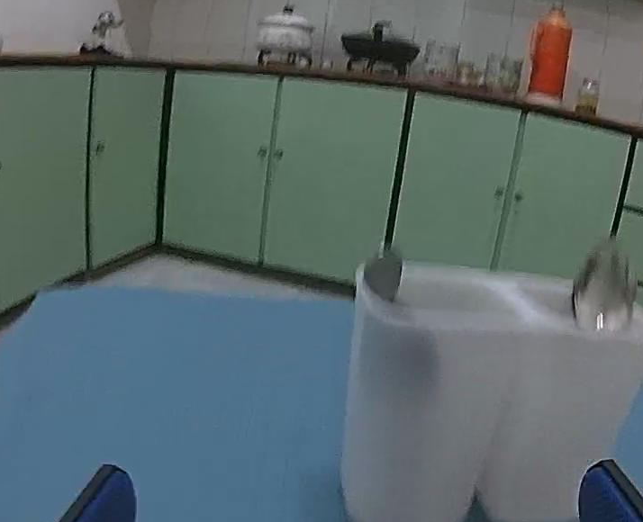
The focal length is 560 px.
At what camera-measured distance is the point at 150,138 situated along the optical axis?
1.97 metres

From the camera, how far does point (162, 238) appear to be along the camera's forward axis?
217.0 centimetres

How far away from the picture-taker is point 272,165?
6.303ft

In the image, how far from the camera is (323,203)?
1.89 m

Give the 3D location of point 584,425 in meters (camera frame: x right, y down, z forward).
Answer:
(0.124, 0.076, 0.231)

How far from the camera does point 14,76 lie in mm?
1277

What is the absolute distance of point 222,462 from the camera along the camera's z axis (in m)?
0.29

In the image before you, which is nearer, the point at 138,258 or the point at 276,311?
the point at 276,311

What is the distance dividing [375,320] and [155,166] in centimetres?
199.2

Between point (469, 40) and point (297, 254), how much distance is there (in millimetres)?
1107

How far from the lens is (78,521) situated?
8.2 cm

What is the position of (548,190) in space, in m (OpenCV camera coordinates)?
(0.701, -0.230, 1.605)

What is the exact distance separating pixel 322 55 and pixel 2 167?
1435mm

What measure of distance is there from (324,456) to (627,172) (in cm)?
156.7

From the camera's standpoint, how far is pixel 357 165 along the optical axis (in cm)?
181.6

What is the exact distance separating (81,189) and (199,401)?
153.9cm

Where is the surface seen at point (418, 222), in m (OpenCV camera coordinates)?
(0.315, -0.127, 1.789)

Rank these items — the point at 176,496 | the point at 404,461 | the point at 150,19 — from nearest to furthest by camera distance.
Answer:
the point at 404,461 → the point at 176,496 → the point at 150,19

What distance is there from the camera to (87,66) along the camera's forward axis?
1.56 m

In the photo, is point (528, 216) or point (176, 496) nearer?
point (176, 496)

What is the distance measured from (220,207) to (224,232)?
97mm

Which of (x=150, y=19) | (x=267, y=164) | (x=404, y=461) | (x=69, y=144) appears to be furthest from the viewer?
(x=150, y=19)

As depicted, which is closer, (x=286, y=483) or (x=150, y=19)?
(x=286, y=483)
